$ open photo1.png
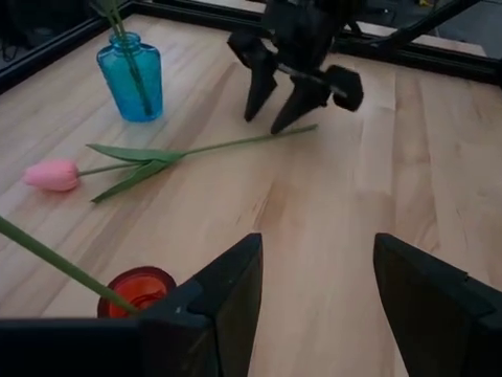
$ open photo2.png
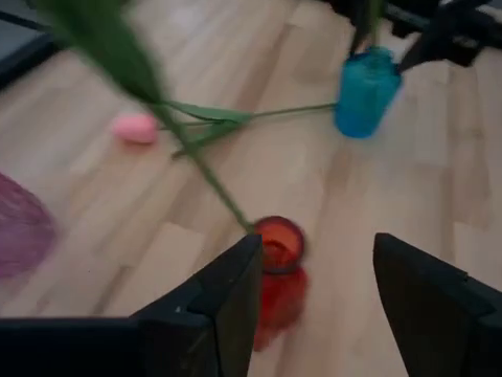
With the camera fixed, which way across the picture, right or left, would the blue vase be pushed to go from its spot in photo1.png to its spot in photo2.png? right
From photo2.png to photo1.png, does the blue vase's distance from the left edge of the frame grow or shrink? shrink
